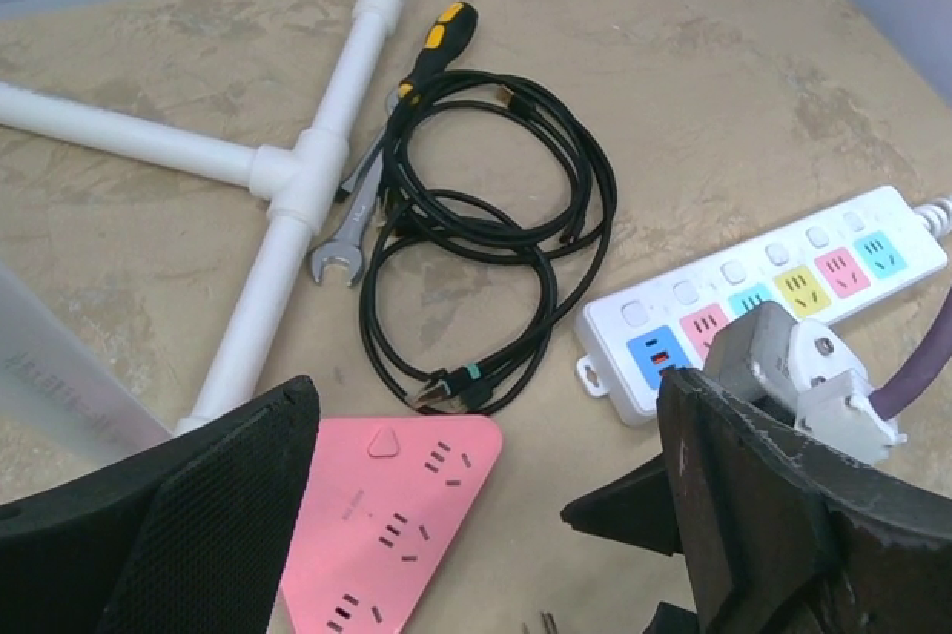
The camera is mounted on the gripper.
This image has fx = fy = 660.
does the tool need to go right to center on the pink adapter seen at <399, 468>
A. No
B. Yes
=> A. No
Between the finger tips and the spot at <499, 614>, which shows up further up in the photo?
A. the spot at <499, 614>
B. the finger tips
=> B. the finger tips
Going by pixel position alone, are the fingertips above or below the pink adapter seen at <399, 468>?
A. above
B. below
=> A. above
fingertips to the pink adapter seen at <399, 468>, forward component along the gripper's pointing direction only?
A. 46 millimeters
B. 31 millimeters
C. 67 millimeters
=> C. 67 millimeters
